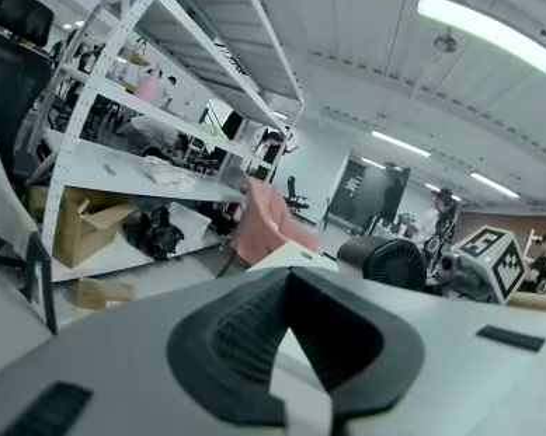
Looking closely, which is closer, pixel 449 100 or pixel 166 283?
pixel 166 283

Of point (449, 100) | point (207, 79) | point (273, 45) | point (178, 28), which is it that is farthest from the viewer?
point (449, 100)

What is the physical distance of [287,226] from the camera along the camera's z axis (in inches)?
77.25

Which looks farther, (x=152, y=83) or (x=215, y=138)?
(x=215, y=138)

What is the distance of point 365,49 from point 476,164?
11.584 feet

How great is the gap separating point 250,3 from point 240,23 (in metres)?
0.290

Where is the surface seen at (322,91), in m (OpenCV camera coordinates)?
(0.993, -2.513, 3.617)

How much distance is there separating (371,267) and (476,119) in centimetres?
334.6

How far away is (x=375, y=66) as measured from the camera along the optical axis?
2136mm

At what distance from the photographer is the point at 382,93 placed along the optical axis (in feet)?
8.753

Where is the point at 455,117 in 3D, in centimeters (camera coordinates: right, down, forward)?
(244.2, -119.5, 198.0)

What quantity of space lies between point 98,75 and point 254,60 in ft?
4.932

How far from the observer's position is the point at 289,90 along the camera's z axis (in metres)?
1.897

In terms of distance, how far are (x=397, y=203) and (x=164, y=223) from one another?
2403 millimetres

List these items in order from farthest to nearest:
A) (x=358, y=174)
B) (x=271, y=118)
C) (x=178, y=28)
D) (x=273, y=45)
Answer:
(x=358, y=174) > (x=271, y=118) > (x=273, y=45) > (x=178, y=28)

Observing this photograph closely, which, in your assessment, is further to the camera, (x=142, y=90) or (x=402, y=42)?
(x=402, y=42)

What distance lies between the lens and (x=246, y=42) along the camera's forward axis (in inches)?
50.24

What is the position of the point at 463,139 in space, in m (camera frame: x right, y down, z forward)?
(3.336, -1.164, 2.650)

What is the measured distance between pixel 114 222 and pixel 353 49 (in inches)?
119.17

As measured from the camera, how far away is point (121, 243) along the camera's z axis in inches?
46.95

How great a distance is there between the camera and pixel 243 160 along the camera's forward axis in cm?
247.6

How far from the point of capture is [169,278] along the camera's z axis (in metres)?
1.472

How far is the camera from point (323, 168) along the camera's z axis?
193.33 inches
